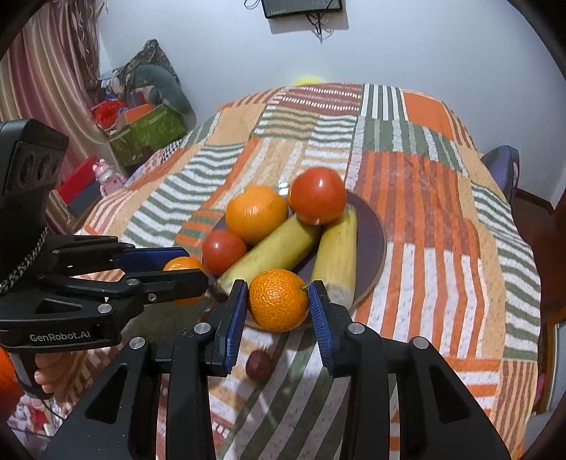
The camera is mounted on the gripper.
<question>What depth would a depth sensor at the camera report for the point at (321, 92) in cm? Return JSON.</question>
<answer>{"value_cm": 44.0}</answer>
<question>What depth would a depth sensor at the camera report for the point at (427, 237) in cm? Return JSON.</question>
<answer>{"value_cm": 19.2}</answer>
<question>What depth would a depth sensor at the camera report for the point at (198, 371) in cm? Return JSON.</question>
<answer>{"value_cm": 5.6}</answer>
<question>What depth would a depth sensor at the camera report for the point at (264, 109) in cm? Return JSON.</question>
<answer>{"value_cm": 42.1}</answer>
<question>What depth would a depth sensor at the camera report for the point at (155, 398) in cm? Return JSON.</question>
<answer>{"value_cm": 5.2}</answer>
<question>What depth would a depth sensor at the camera report for the point at (263, 386) in cm? Return JSON.</question>
<answer>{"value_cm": 13.9}</answer>
<question>In three-dimensional space, how far apart are the point at (94, 258) and the point at (264, 109) in cm? Return JSON.</question>
<answer>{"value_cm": 43.3}</answer>
<question>What depth does the camera see the point at (94, 258) at in cm? Return JSON.</question>
<answer>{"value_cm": 11.6}</answer>
